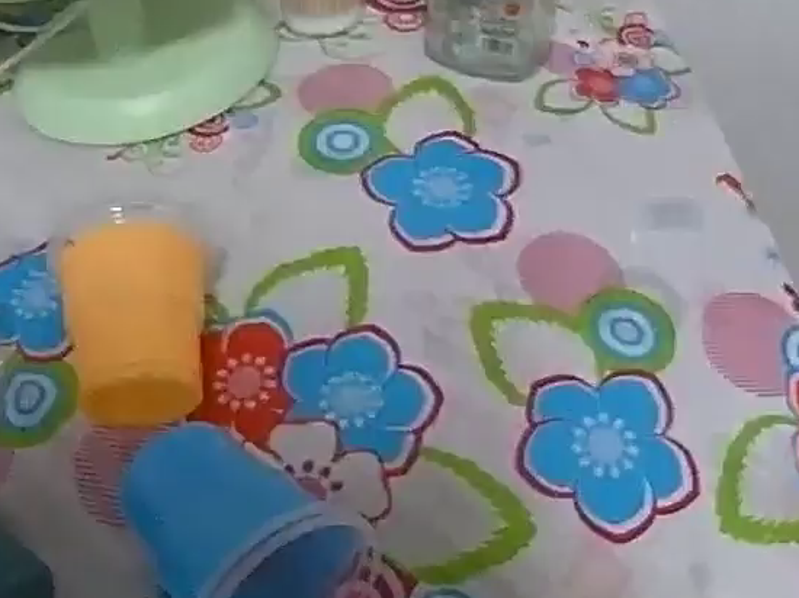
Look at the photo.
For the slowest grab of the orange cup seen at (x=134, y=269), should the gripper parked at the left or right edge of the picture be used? right
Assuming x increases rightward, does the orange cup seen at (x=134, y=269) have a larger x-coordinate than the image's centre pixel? no
